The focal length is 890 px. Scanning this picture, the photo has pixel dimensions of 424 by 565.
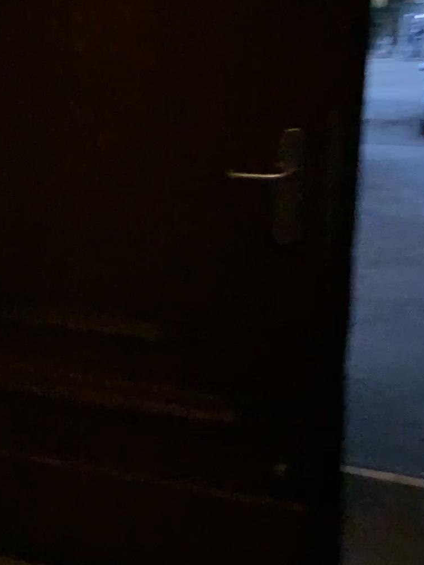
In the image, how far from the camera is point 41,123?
1986 mm

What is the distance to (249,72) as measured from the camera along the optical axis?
71.5 inches

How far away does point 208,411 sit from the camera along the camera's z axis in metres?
2.07

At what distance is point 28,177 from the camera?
2.03m

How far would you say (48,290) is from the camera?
6.90ft

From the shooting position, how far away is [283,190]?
1842 millimetres

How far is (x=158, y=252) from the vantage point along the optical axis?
2.00 metres

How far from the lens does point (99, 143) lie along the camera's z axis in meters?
1.97
